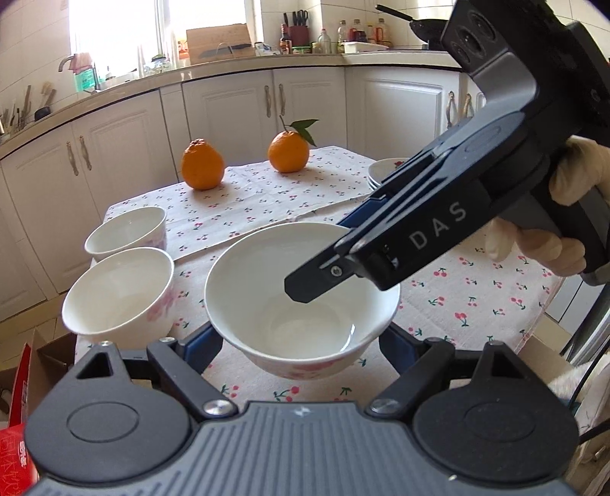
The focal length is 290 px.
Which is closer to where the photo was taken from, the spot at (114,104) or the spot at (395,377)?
The spot at (395,377)

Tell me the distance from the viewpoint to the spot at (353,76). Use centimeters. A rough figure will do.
111 centimeters

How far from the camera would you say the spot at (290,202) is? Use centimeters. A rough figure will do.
42 centimeters

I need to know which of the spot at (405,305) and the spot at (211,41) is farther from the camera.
The spot at (211,41)

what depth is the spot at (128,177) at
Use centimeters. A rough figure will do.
94 centimeters

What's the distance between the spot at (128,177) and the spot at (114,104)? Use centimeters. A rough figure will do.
30 centimeters

